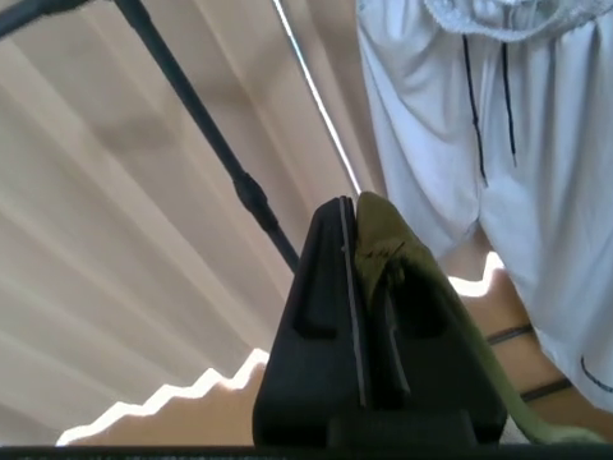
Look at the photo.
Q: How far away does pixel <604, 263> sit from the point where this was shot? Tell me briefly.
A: From where the picture was taken, pixel <604, 263> is about 19.6in away.
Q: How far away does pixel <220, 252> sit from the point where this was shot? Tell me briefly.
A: From where the picture was taken, pixel <220, 252> is about 39.9in away.
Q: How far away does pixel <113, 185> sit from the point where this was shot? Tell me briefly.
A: From where the picture was taken, pixel <113, 185> is about 33.3in away.
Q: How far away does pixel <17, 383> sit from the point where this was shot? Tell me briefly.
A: From where the picture was taken, pixel <17, 383> is about 49.3in away.
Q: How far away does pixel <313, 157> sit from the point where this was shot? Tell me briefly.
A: From where the picture was taken, pixel <313, 157> is about 34.3in away.
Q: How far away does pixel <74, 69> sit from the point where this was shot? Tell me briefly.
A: From where the picture was taken, pixel <74, 69> is about 26.9in away.
